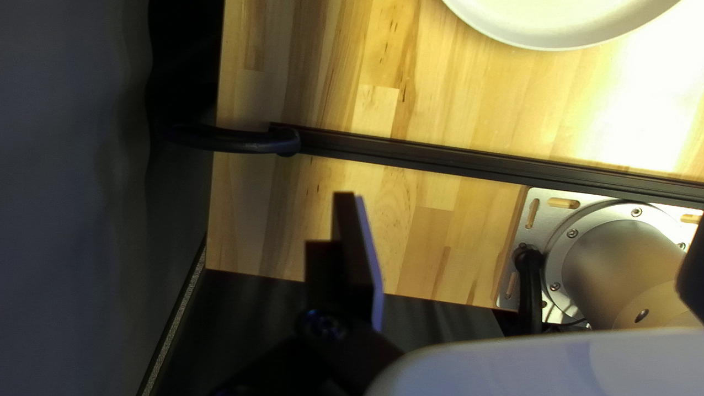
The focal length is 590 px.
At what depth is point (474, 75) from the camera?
1.662 ft

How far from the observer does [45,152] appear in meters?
0.410

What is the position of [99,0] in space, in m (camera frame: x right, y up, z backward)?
(-0.204, 0.160, -0.457)

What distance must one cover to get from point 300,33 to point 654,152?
321 millimetres

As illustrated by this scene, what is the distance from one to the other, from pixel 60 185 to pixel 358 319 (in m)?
0.409

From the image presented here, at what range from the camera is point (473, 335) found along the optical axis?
57.0 cm

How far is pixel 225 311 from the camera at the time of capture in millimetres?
727

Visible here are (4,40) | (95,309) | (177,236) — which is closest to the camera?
(4,40)

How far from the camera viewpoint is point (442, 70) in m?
0.504

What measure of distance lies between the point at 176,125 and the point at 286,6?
0.435ft

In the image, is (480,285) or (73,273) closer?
(73,273)

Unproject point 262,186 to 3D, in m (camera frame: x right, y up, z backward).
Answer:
(-0.083, 0.010, -0.534)

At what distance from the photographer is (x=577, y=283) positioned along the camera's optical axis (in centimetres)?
53.5

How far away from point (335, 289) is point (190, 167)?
26.91 inches

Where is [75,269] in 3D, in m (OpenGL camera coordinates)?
(-0.244, -0.063, -0.489)

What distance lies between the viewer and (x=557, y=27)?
0.491 meters

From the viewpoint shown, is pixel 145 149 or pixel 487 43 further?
pixel 145 149

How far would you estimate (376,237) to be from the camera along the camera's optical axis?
0.559 meters

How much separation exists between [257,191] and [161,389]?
357 mm

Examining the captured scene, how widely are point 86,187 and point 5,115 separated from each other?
0.458ft

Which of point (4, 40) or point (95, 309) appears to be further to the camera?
point (95, 309)

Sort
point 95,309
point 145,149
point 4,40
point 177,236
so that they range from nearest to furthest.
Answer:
1. point 4,40
2. point 95,309
3. point 145,149
4. point 177,236

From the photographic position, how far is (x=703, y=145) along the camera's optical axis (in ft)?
1.764
